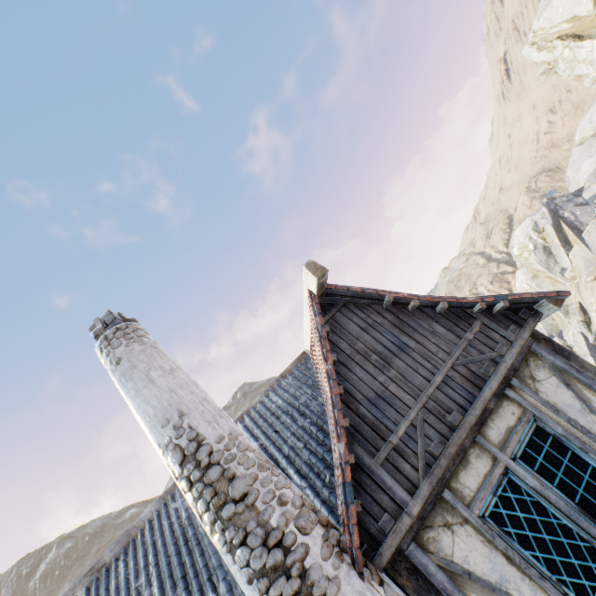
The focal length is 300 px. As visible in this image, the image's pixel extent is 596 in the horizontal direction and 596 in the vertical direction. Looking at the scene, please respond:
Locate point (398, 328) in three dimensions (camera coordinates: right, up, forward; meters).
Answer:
(1.58, -0.48, 4.71)

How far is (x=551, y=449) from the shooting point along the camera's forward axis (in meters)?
3.97

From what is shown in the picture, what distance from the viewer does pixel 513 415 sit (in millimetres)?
4184

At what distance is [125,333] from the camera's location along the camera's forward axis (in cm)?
452

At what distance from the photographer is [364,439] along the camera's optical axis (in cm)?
393

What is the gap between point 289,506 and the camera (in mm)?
3328

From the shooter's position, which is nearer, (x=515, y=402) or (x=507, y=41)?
(x=515, y=402)

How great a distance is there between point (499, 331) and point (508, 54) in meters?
81.2

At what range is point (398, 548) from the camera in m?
3.49

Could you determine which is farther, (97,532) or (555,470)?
(97,532)

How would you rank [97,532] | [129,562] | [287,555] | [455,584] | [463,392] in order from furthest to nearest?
1. [97,532]
2. [129,562]
3. [463,392]
4. [455,584]
5. [287,555]

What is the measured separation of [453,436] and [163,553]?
515 cm

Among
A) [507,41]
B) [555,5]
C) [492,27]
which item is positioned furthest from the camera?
[492,27]

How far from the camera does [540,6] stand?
23641 mm

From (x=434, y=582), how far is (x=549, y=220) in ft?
105

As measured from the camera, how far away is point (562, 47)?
2277 cm

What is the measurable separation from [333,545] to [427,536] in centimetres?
123

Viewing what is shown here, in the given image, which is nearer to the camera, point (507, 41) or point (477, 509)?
point (477, 509)

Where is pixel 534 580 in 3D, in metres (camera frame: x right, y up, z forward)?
(2.64, -3.16, 3.33)

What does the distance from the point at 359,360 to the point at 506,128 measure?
78.5m

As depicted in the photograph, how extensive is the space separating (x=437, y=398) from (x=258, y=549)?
286 centimetres

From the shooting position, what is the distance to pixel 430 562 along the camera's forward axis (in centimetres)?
339

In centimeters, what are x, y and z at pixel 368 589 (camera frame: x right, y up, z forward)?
(70, -289, 295)
